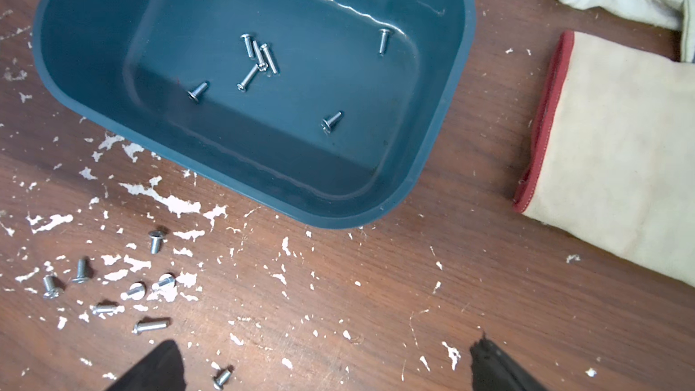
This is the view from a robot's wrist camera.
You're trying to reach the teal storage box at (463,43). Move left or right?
right
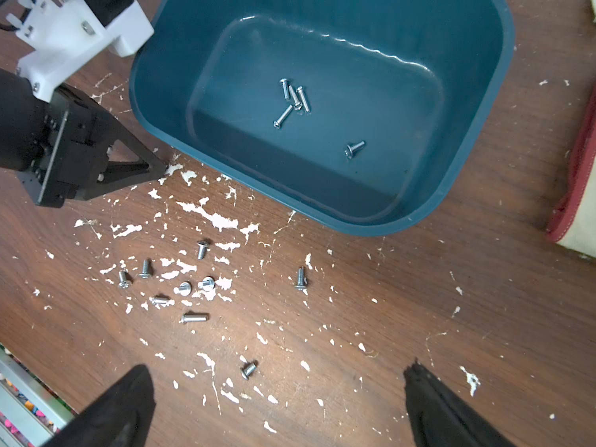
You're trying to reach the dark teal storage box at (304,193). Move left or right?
right
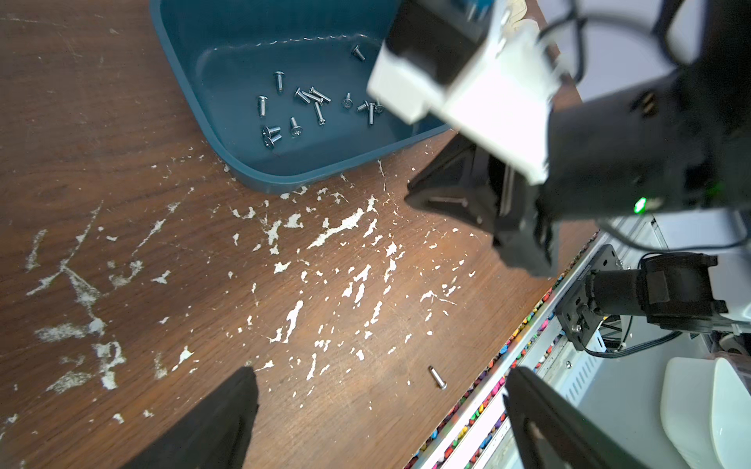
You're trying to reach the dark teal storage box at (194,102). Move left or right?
left
